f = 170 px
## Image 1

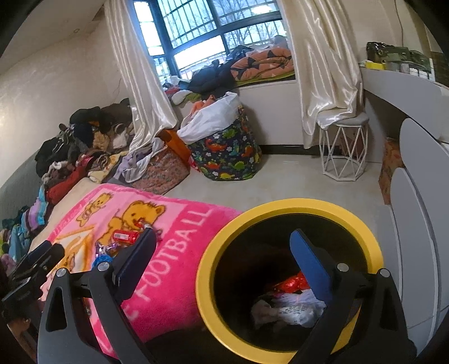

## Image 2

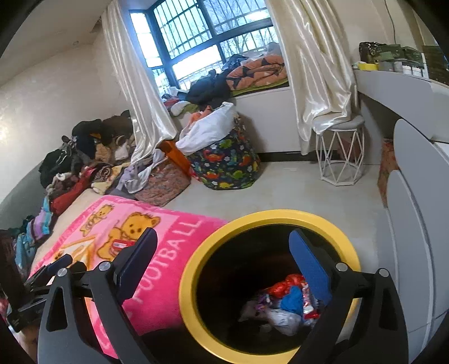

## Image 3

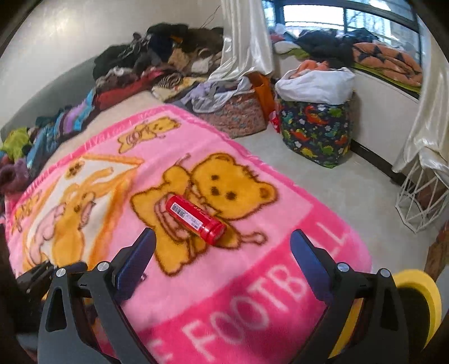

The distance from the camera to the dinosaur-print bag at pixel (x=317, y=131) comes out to 85.6 cm.
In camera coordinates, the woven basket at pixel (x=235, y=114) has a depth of 119.5 cm.
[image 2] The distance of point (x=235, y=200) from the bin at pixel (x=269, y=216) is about 94.8 cm.
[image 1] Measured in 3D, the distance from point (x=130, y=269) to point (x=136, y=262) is 0.6 cm.
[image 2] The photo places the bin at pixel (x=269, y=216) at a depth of 31.5 cm.
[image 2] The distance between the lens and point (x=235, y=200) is 126.1 cm.
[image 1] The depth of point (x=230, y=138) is 112.1 cm.
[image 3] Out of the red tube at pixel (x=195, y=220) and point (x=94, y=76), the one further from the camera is point (x=94, y=76).
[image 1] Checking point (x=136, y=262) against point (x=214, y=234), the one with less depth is point (x=136, y=262).
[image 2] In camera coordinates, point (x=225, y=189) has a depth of 137.6 cm.
